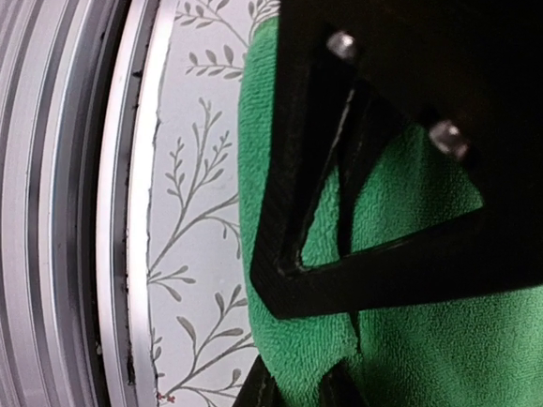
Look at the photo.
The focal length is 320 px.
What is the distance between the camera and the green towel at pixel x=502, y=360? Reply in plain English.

89 mm from the camera.

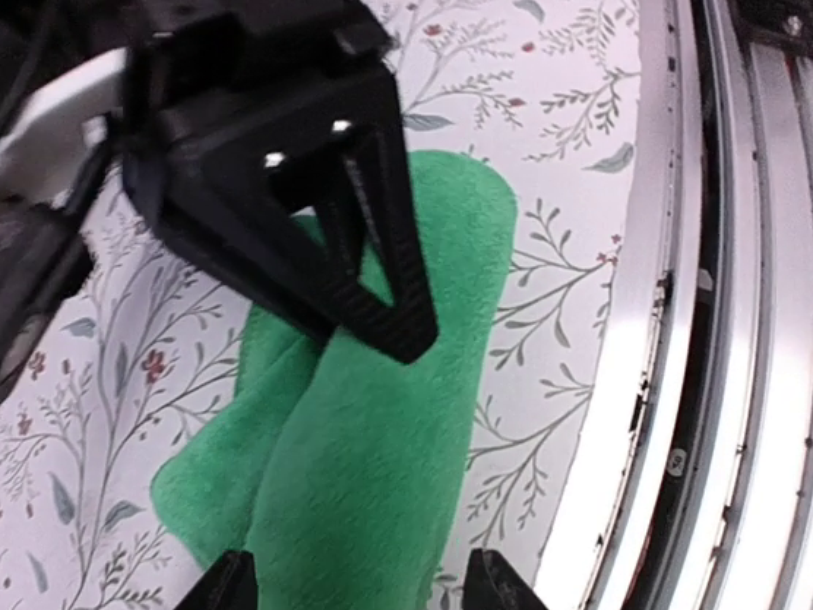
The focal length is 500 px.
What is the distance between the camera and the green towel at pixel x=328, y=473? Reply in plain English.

119 mm from the camera.

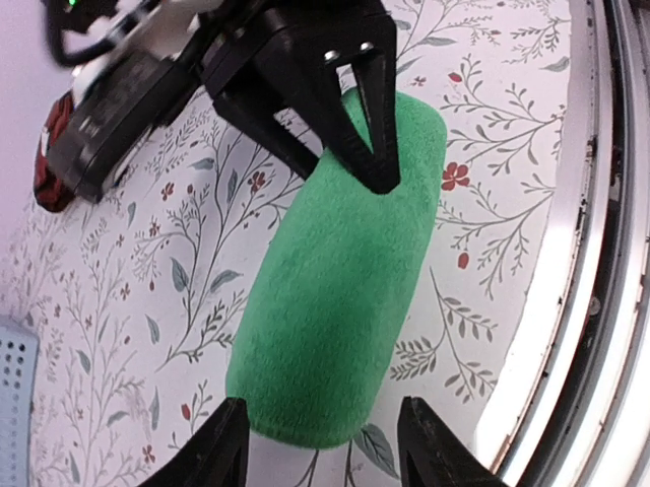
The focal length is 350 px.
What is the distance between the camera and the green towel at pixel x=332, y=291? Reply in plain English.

124 mm from the camera.

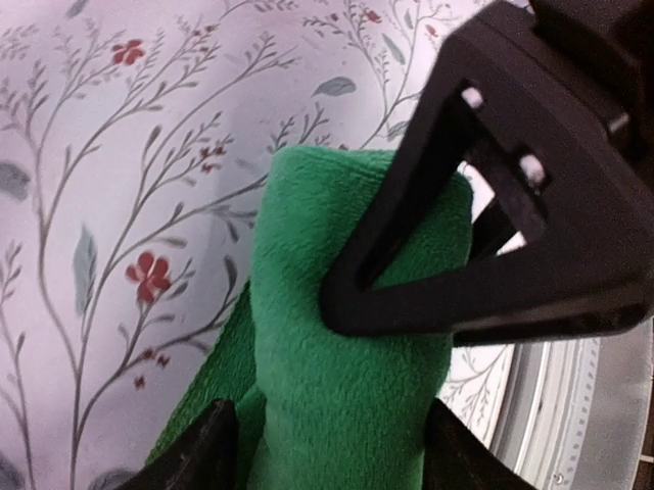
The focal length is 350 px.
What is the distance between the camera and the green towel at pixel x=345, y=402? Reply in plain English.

79 mm from the camera.

